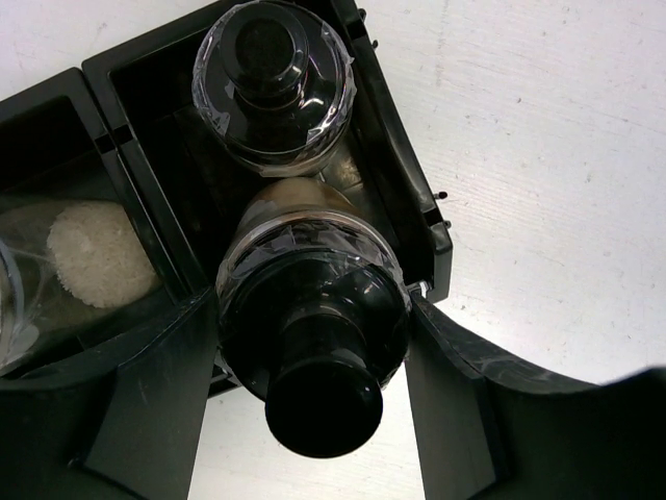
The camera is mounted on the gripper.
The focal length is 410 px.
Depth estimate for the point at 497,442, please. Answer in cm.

The depth is 6 centimetres.

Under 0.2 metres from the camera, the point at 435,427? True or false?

True

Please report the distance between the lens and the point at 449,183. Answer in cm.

About 26 centimetres.

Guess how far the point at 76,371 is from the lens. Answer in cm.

Roughly 8 centimetres from the viewpoint.

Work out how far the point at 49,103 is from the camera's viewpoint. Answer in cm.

I'd estimate 18 centimetres.

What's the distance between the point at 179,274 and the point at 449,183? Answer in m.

It comes to 0.17 metres.

